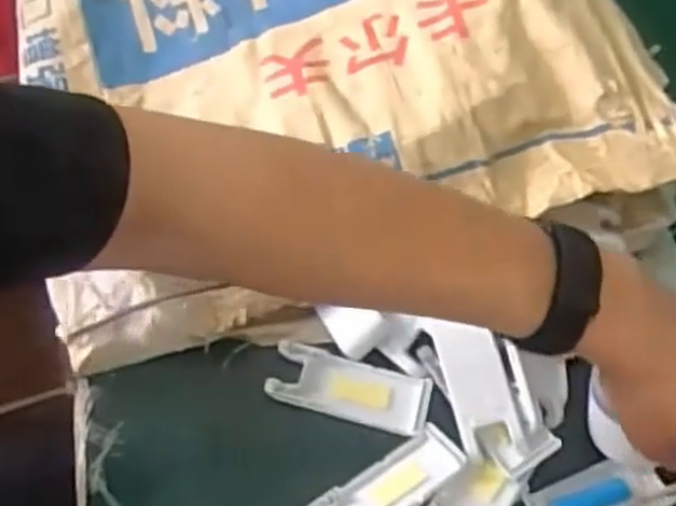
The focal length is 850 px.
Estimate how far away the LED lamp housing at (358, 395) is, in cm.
55.9
